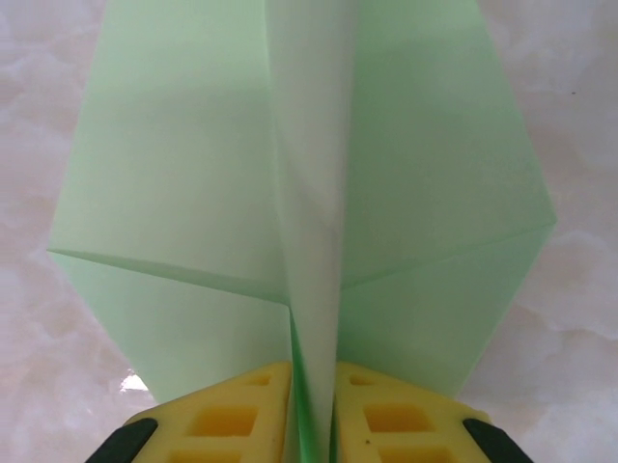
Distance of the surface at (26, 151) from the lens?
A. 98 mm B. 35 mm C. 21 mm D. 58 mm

A. 98 mm

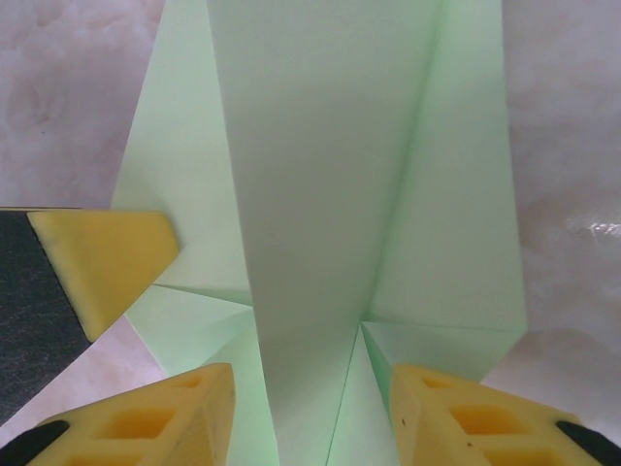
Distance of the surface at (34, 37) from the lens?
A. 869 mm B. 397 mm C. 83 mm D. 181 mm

D. 181 mm

